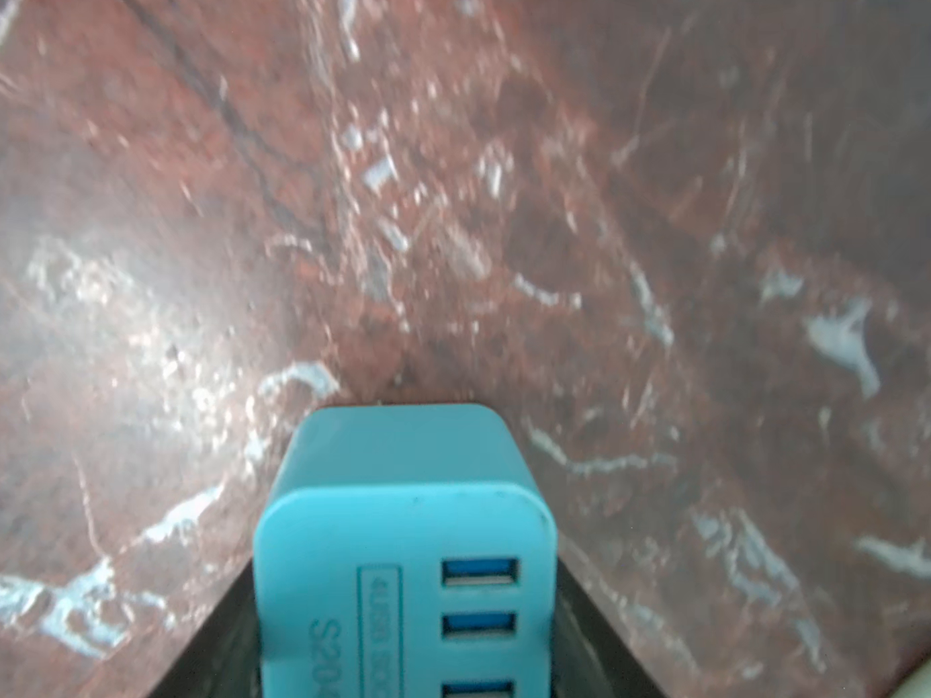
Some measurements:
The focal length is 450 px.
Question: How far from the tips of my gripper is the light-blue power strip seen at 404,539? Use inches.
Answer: The fingertips are 1.2 inches from the light-blue power strip seen at 404,539.

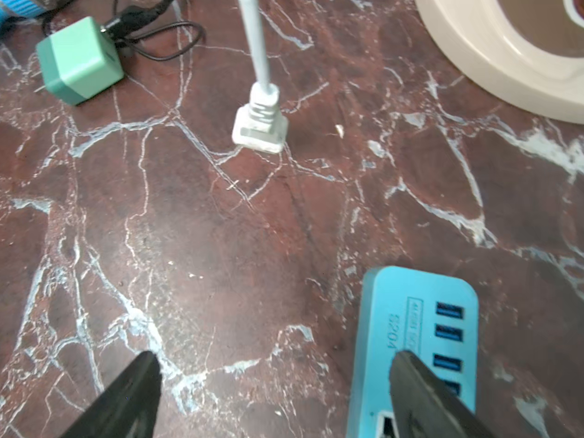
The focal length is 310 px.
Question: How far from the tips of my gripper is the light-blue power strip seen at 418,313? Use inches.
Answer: The fingertips are 3.6 inches from the light-blue power strip seen at 418,313.

